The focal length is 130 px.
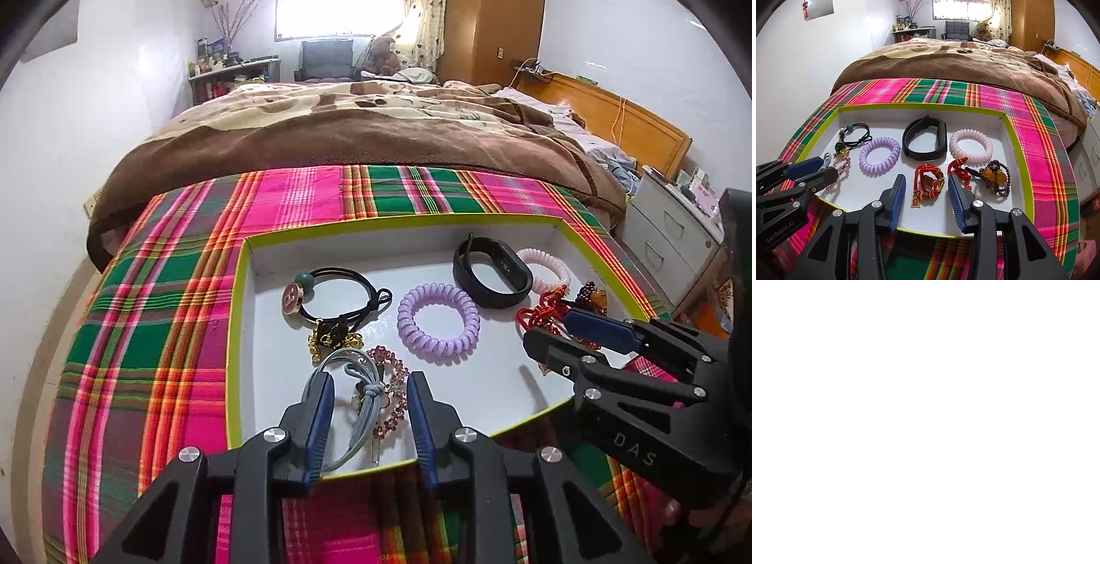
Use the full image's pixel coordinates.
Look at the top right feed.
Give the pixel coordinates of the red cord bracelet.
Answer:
[929,184]

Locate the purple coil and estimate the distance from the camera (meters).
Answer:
[879,155], 0.162 meters

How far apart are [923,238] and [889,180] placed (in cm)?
7.2

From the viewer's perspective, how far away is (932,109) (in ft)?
0.597

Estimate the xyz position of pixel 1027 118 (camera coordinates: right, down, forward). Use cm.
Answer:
(18.8, -4.1, 20.2)

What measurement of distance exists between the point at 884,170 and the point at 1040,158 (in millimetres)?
213

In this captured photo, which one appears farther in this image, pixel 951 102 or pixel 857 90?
pixel 857 90

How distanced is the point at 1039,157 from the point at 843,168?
0.273 metres

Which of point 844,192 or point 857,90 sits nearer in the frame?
point 844,192

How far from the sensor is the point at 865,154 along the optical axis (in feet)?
0.520

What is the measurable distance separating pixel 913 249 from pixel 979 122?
0.561 ft

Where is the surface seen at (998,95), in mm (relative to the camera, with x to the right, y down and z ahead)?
(157, -100, 258)

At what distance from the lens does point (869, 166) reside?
14.3 cm

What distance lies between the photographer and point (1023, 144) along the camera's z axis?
0.538 feet

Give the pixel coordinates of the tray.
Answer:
(817,137)

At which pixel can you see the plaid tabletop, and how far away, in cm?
[1036, 133], 17.5 cm

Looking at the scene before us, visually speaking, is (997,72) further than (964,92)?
Yes

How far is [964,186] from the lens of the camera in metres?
0.128

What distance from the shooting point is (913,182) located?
136 mm

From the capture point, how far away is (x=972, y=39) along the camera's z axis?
1763 millimetres

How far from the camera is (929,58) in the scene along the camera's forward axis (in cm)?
63.9
